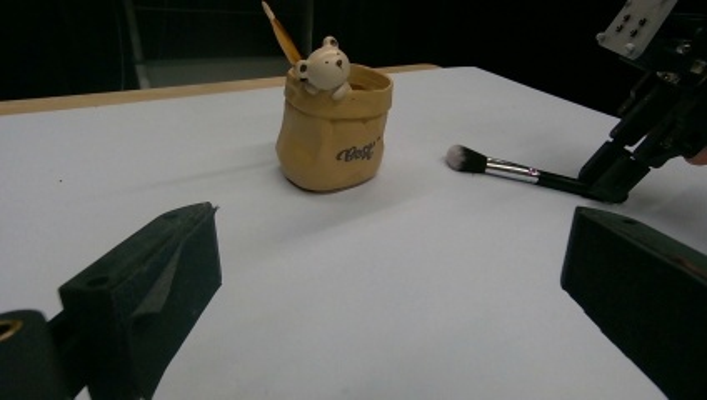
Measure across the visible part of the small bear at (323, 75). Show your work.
Physical size ≈ 3.2 cm
Opposite edges: (307, 90), (346, 56)
Size in pixels = √((346 - 307)² + (90 - 56)²) = 52 px
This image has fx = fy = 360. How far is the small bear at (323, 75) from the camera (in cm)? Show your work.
Depth = focal length · physical size / size in pixels = 360 · 3.2 / 52 = 22.2 cm
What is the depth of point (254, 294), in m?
0.188
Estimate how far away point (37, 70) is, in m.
1.293
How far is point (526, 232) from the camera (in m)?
0.260
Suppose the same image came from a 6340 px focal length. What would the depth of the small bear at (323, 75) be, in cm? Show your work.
Depth = focal length · physical size / size in pixels = 6340 · 3.2 / 52 = 390.2 cm
